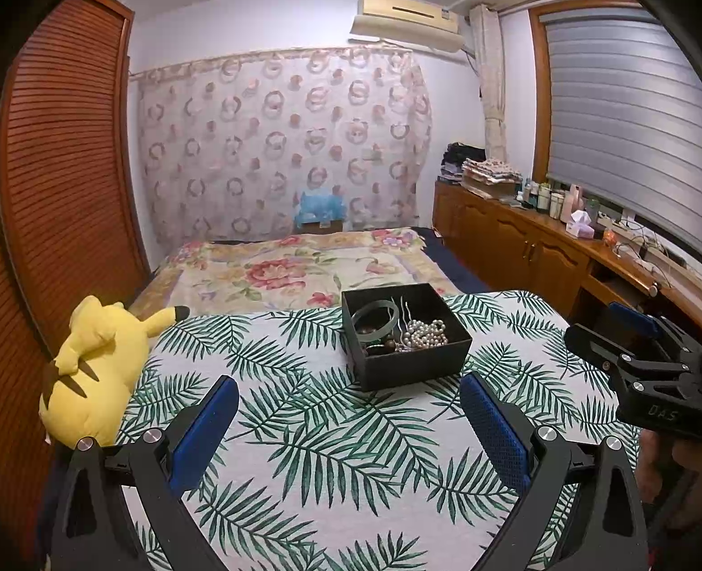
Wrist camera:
[request] Roughly how far is the spot at pixel [366, 344] from the spot at pixel [572, 193] in the actual scene?
A) 156 centimetres B) 111 centimetres C) 219 centimetres
[reply] A) 156 centimetres
[request] Is the spot at pixel [375, 224] or is the spot at pixel [261, 186] the farther one from the camera?
A) the spot at pixel [375, 224] B) the spot at pixel [261, 186]
[reply] A) the spot at pixel [375, 224]
[request] Estimate the camera's range to the spot at pixel [366, 344].
A) 96 centimetres B) 161 centimetres C) 57 centimetres D) 34 centimetres
[reply] D) 34 centimetres
[request] Does the spot at pixel [366, 426] appear closer to the camera than the spot at pixel [498, 137] in this picture?
A) No B) Yes
[reply] B) Yes
[request] What is the true 3D distance from the spot at pixel [515, 239] to the spot at pixel [366, 426]?
A) 296 centimetres B) 154 centimetres
[reply] B) 154 centimetres
[request] In this photo, does the spot at pixel [572, 193] lie less than 70 centimetres from the point the shot was taken from?
A) No B) Yes
[reply] A) No
